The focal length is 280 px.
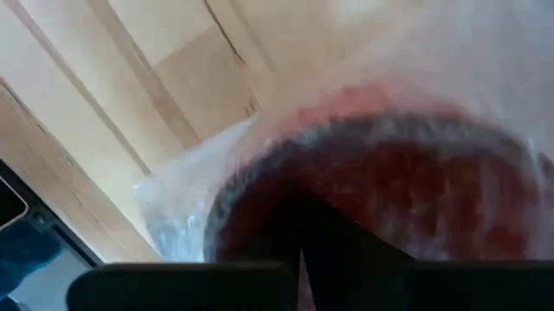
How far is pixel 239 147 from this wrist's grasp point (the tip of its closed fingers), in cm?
6.3

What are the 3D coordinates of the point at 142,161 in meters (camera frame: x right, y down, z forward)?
(-0.082, 0.003, 0.170)

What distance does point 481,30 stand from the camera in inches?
5.01

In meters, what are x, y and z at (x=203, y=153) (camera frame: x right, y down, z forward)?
(-0.042, -0.002, 0.164)

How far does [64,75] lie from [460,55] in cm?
20.4

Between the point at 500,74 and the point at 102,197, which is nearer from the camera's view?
the point at 500,74

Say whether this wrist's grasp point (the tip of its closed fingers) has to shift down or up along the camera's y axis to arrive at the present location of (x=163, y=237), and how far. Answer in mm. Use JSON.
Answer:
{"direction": "down", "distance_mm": 38}

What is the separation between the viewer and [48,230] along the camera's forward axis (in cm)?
20.1

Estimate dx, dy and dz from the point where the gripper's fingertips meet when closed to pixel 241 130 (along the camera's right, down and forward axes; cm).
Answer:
(-3.0, -3.3, 4.7)

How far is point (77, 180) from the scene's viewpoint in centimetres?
18.1

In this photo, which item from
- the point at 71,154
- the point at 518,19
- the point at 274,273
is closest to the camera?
the point at 274,273

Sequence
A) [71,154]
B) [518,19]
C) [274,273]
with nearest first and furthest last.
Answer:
[274,273] < [518,19] < [71,154]

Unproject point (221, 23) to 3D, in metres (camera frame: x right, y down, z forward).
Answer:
(-0.026, -0.064, 0.134)

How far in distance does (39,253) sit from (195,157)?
0.15m

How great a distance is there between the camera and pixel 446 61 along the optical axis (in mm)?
134

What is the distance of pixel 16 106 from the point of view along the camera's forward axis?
162mm

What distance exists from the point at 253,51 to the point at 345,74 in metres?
0.05

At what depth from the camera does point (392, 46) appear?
0.13 meters

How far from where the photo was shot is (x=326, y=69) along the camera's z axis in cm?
14.0

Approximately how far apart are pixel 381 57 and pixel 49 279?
28.7 cm

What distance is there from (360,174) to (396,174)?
19 millimetres

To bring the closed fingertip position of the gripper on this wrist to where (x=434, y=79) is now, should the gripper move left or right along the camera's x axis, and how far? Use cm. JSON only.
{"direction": "right", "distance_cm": 6.7}

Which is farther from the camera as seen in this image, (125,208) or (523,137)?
(125,208)

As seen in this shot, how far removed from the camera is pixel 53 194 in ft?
0.61

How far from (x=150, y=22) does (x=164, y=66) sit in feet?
0.07

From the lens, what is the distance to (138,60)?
5.70 inches

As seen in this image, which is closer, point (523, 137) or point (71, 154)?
point (523, 137)
